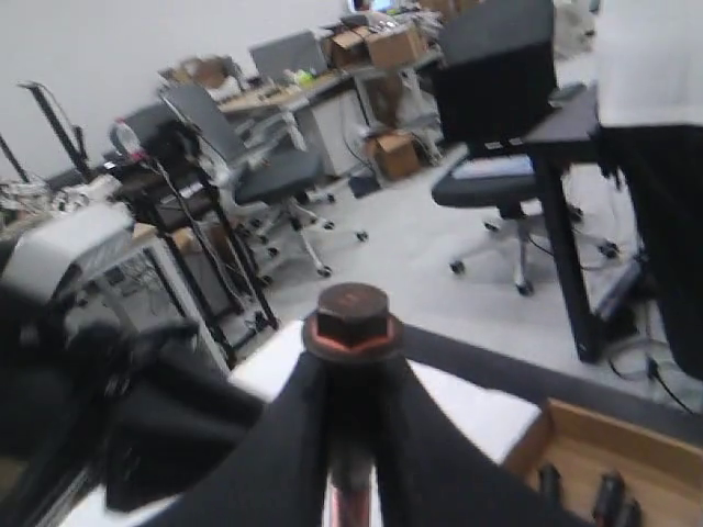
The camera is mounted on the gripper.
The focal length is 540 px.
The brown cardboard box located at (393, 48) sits 124.7 in from the camera.
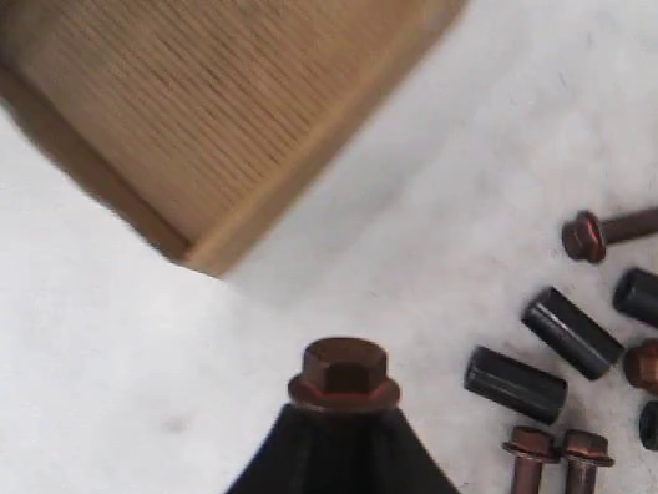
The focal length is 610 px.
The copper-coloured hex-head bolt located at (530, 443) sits 9.0 in from the camera.
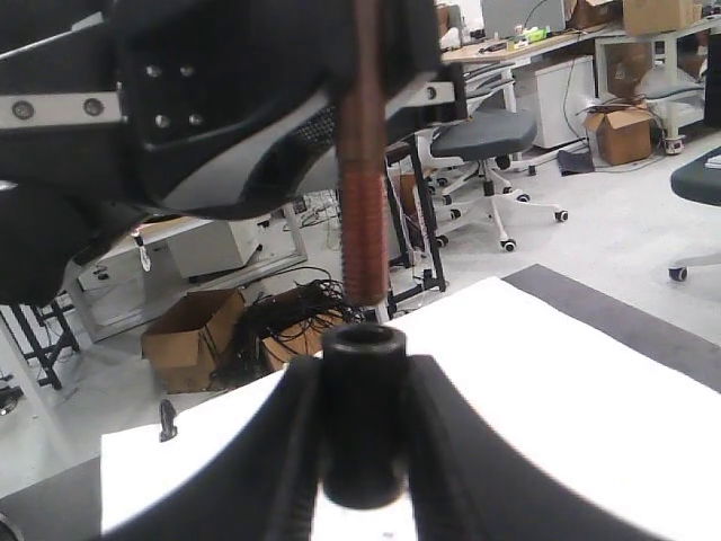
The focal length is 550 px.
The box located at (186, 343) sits 78.3 in from the camera.
